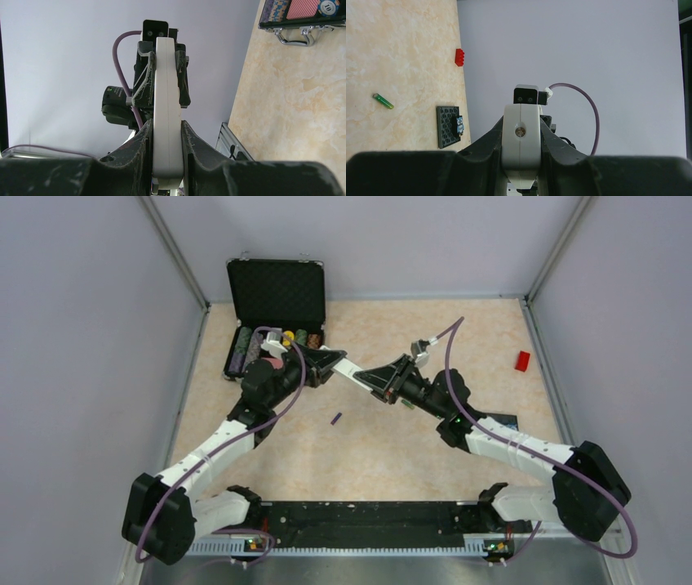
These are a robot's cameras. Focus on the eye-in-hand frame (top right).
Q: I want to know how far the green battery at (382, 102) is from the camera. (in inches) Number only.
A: 13.5
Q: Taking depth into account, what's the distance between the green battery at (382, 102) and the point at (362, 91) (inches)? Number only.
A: 1.5
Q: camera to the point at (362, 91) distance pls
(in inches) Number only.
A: 12.2
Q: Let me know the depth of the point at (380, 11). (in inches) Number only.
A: 14.1
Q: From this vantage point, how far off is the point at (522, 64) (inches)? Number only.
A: 31.5
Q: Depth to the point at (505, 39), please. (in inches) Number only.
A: 31.5
